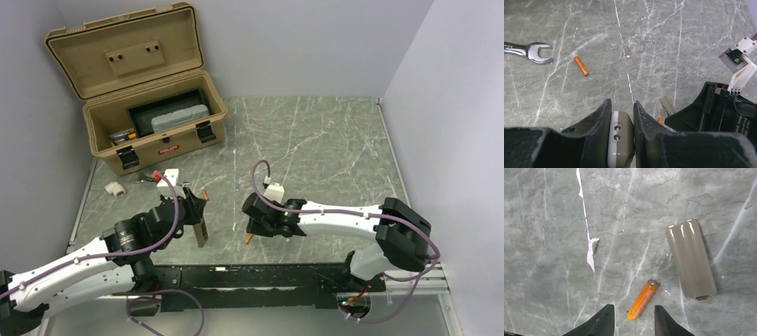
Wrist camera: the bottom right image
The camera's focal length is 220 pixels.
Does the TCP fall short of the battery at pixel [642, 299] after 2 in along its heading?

no

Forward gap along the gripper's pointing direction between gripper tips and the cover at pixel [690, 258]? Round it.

0.03 m

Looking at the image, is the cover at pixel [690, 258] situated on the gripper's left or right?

right

